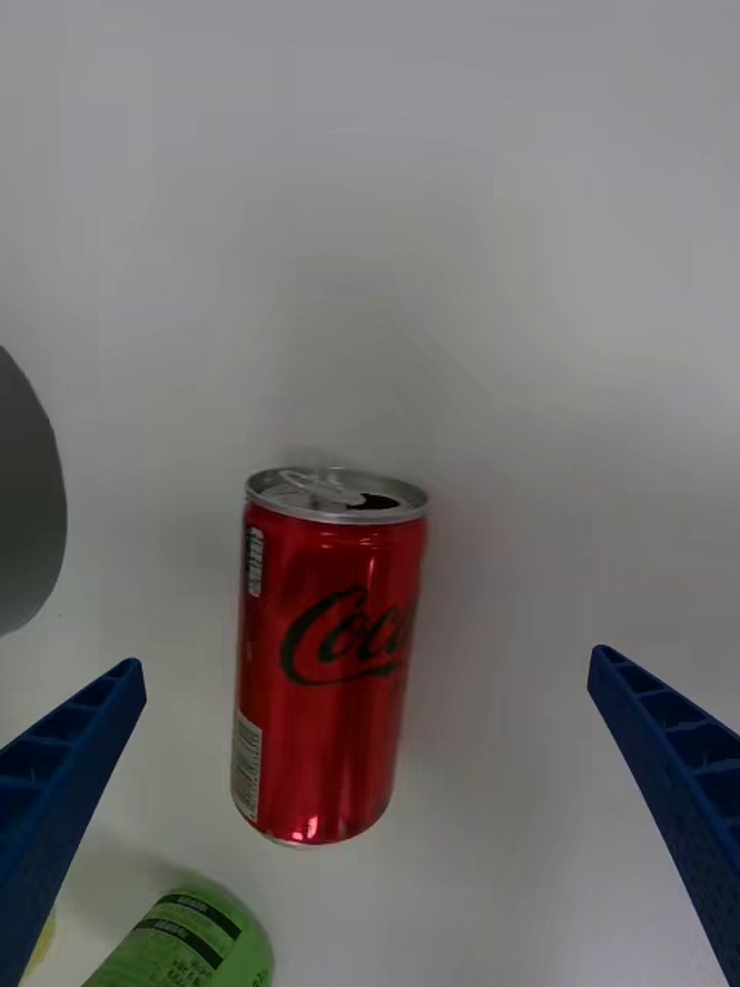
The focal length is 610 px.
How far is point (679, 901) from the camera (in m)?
0.183
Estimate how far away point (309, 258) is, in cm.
19.0
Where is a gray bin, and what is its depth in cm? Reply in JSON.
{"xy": [23, 509], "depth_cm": 23.9}
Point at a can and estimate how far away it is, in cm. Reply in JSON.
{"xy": [327, 663], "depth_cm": 15.7}
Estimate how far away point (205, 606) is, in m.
0.236
